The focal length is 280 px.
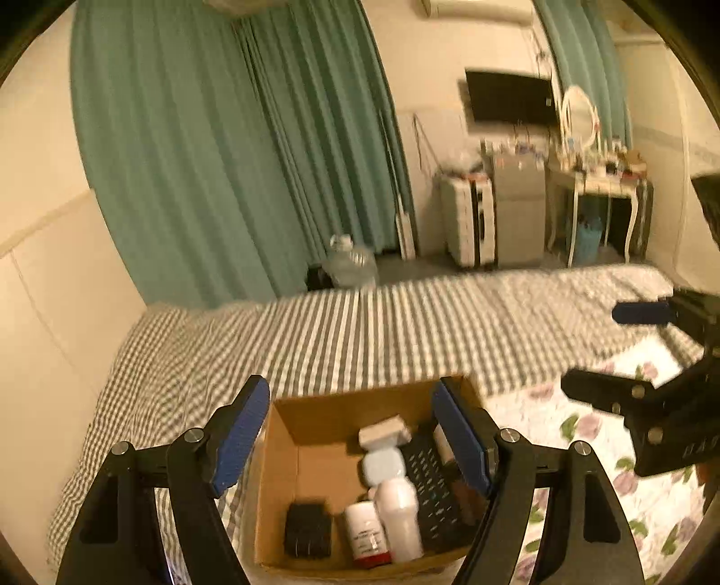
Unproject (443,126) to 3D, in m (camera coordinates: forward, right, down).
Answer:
(1.594, 0.671, -1.305)

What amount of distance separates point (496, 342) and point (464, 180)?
145.7 centimetres

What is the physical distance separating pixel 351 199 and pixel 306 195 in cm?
36.6

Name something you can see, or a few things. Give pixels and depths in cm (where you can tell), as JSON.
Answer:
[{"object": "black charger block", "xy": [308, 530], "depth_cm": 21.3}, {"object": "pale blue case", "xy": [383, 465], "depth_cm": 28.5}, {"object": "white dressing table", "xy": [593, 189]}]

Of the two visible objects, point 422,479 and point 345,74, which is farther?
point 345,74

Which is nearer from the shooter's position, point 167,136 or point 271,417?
point 271,417

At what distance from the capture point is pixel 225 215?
4.017ft

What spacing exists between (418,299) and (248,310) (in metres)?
0.40

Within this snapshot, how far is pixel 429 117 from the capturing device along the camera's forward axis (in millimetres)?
1578

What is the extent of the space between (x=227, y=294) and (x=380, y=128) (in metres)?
1.59

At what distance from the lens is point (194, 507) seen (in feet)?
0.15

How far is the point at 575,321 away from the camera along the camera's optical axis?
0.38 metres

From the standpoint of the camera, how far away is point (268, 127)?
1.71 meters

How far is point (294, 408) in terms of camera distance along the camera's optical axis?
28.7 centimetres

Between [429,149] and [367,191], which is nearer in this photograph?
[429,149]

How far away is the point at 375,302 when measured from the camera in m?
0.54

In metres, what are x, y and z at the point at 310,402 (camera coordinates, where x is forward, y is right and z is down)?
(0.284, -0.042, 0.101)

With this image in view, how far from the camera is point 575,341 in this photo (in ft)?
1.15
